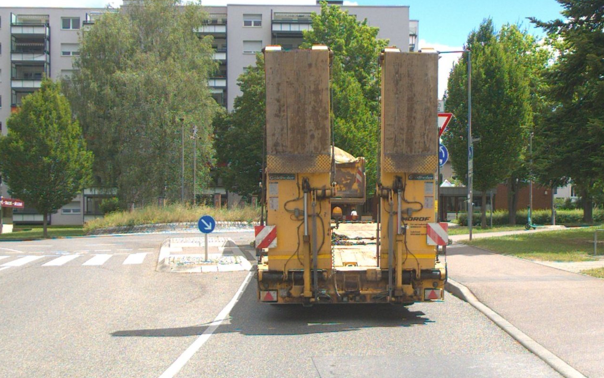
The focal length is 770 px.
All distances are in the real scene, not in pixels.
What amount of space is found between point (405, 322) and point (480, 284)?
3795 millimetres

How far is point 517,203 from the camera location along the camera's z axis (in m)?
73.6

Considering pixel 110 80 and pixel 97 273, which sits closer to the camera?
pixel 97 273

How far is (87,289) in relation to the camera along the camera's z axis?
14.1 metres

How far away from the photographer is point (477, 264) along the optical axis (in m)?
17.5

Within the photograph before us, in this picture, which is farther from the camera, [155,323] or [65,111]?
[65,111]

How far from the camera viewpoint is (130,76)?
62092 millimetres

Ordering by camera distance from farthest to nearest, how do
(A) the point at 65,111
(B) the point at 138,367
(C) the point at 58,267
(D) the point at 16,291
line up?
(A) the point at 65,111
(C) the point at 58,267
(D) the point at 16,291
(B) the point at 138,367

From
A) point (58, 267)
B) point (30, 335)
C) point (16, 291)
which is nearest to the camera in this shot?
point (30, 335)

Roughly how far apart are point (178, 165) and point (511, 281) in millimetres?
49736

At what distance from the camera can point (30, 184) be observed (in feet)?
183

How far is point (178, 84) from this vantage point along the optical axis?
66166 millimetres

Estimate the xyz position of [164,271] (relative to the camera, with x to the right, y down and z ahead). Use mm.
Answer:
(-3107, 1788, 17505)

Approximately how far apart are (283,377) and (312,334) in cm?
226

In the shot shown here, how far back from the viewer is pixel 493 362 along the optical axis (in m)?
7.52

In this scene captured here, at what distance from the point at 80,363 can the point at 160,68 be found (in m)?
57.3

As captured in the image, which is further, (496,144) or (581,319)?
(496,144)

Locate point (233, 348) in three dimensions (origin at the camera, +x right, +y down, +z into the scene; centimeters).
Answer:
(-75, 167, 842)

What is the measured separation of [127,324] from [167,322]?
50 cm

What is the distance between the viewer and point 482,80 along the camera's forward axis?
123ft

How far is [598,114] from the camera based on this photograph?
79.3ft

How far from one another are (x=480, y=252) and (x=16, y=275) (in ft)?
38.8

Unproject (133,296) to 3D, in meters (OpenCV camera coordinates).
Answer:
(-2.86, 1.74, 13.11)
